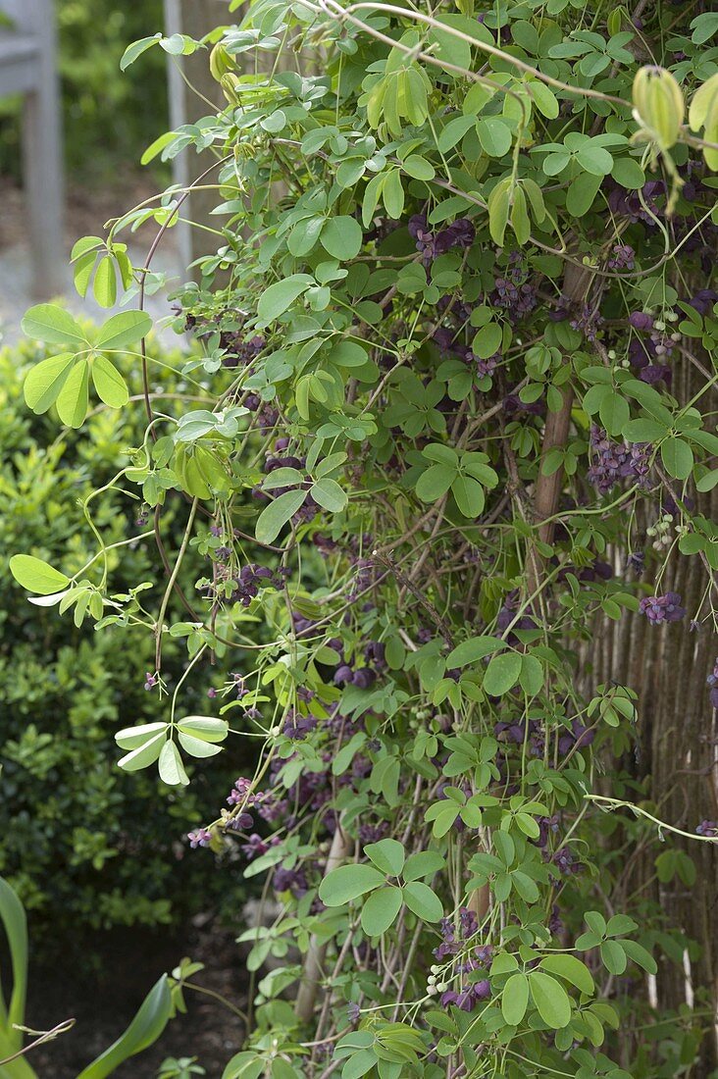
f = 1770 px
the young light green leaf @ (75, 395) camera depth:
108.2 centimetres
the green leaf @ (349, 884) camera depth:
111.1 centimetres
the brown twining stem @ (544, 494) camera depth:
120.0 centimetres
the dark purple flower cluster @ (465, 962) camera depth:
116.0 centimetres
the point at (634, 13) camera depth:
110.9 centimetres
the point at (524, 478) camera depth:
120.3 centimetres
